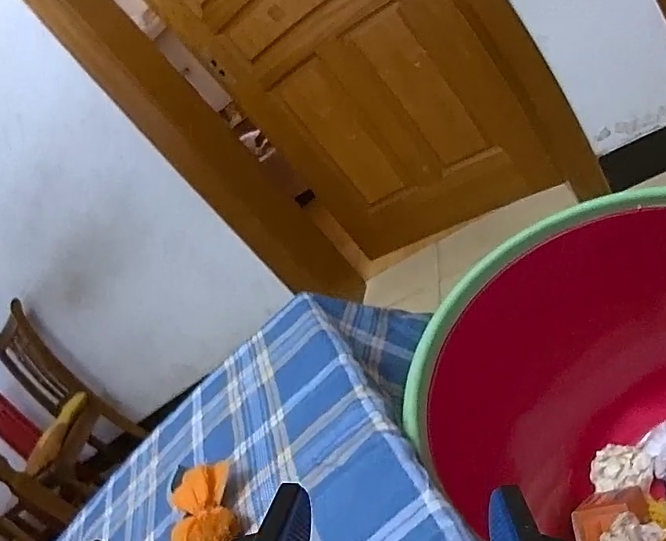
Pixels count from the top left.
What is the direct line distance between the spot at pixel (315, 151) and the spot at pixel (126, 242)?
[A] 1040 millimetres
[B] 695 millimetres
B
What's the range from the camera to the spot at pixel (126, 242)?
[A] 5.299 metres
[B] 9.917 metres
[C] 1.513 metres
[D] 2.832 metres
C
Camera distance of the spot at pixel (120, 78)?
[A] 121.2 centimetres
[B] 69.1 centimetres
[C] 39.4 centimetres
A
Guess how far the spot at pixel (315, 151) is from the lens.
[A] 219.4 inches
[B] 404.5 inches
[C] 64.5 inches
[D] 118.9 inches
C
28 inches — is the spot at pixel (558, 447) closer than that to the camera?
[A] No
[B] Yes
B
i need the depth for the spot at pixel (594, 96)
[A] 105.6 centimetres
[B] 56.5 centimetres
A
